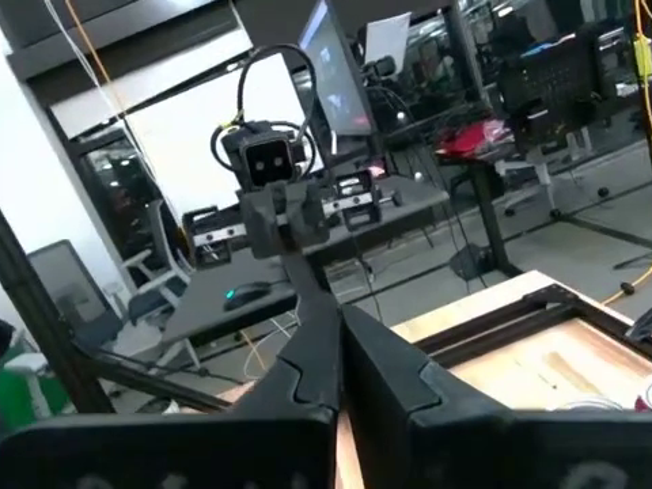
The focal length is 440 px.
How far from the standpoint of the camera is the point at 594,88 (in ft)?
7.18

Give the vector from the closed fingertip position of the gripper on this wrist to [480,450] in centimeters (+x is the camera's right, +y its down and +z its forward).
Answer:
(0.9, 0.1, -6.8)

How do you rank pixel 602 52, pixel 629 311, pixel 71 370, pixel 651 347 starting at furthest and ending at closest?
1. pixel 602 52
2. pixel 629 311
3. pixel 71 370
4. pixel 651 347

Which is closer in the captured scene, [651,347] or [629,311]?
[651,347]

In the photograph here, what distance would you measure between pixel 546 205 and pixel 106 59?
10.893ft

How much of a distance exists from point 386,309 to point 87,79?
267.1cm

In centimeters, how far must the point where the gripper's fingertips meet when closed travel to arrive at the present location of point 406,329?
74.0

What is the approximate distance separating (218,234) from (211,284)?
3.102 ft

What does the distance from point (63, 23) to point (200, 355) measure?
8.083 feet

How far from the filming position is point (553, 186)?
3339 mm

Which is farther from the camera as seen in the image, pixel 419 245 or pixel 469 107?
pixel 419 245

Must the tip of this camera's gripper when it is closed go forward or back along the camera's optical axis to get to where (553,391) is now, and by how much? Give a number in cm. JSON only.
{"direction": "forward", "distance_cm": 45.1}

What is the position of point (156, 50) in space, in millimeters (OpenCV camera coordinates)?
(-1179, -1348, 2992)

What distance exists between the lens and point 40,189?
10.195 feet

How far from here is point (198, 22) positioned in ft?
9.73

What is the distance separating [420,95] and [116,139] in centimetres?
235.6

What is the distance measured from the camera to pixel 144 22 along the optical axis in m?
2.88

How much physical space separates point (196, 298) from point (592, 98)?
2.11 meters

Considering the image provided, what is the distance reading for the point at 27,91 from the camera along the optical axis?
3.10 m

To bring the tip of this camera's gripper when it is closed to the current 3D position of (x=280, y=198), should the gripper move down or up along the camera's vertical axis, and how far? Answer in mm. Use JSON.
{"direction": "up", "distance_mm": 61}

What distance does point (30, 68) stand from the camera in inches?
118.00

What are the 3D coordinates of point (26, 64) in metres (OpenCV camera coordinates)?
(-2.121, -1.274, 2.985)

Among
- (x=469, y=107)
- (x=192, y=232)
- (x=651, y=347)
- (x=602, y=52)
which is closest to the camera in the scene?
(x=192, y=232)

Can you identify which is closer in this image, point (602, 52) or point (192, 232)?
point (192, 232)

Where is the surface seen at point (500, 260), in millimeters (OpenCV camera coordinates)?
(1043, 94, 2684)

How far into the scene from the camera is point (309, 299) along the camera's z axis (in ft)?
2.22

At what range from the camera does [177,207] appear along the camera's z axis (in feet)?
10.42
